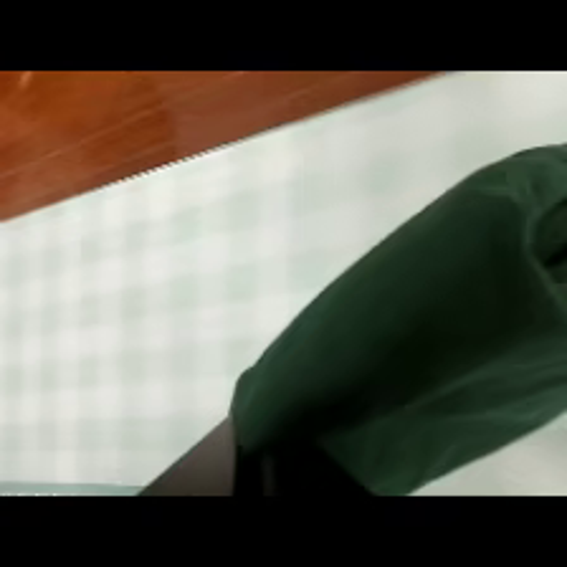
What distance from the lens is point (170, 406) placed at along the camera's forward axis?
669 mm

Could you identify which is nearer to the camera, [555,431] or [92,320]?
[555,431]

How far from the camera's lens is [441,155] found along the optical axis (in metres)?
0.508

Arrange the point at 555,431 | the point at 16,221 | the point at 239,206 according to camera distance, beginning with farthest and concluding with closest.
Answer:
the point at 16,221, the point at 239,206, the point at 555,431

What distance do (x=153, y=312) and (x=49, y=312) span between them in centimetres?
19.7

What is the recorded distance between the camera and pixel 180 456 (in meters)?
0.654

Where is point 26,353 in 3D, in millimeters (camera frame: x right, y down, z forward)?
(-313, 54, 826)

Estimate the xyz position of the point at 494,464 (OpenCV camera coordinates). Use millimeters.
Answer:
(202, 122, 474)

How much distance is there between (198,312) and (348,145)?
0.240 m

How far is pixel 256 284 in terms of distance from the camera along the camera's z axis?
2.001 ft

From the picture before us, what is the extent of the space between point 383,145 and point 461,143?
72mm

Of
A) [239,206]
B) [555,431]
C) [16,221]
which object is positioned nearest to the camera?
[555,431]

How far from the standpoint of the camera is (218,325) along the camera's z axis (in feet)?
2.087

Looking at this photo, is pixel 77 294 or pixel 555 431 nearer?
pixel 555 431

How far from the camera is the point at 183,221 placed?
2.205 feet

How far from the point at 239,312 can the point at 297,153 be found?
176mm

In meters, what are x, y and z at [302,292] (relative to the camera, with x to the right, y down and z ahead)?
(0.056, -0.023, 0.579)

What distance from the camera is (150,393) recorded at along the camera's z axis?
0.687 m

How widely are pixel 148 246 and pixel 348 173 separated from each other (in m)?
0.268

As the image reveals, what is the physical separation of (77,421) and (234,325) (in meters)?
0.274

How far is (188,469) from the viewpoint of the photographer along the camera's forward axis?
145mm

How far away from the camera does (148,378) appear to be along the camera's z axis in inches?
27.21

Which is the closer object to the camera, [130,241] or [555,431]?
[555,431]
